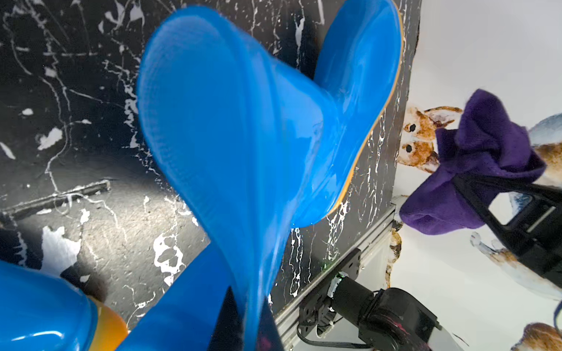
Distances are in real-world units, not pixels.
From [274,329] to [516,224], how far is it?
0.983 ft

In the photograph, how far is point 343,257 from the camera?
517 millimetres

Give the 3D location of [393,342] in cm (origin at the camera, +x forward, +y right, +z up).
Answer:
(40.5, 16.0, -22.7)

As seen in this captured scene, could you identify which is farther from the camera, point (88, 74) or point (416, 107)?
point (416, 107)

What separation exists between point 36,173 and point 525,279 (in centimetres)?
79.2

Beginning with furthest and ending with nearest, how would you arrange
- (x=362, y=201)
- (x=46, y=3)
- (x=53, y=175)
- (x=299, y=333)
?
(x=362, y=201), (x=299, y=333), (x=53, y=175), (x=46, y=3)

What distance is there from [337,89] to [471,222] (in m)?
0.189

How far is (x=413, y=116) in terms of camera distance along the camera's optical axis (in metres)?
0.614

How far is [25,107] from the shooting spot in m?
0.114

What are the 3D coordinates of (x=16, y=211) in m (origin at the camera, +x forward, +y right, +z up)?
(0.123, -0.153, -0.020)

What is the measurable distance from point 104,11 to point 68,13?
0.019m

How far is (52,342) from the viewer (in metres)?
0.116

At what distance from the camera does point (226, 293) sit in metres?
0.089

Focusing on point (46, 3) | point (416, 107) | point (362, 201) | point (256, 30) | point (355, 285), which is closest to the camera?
point (46, 3)

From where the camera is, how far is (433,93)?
577 mm

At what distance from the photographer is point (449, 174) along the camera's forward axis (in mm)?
286

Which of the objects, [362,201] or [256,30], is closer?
[256,30]

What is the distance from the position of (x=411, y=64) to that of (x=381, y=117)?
147 millimetres

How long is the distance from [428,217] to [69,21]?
1.159 feet

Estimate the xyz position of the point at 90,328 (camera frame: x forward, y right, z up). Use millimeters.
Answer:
(132, -110, -83)

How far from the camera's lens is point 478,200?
0.276 metres

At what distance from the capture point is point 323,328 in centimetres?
51.6
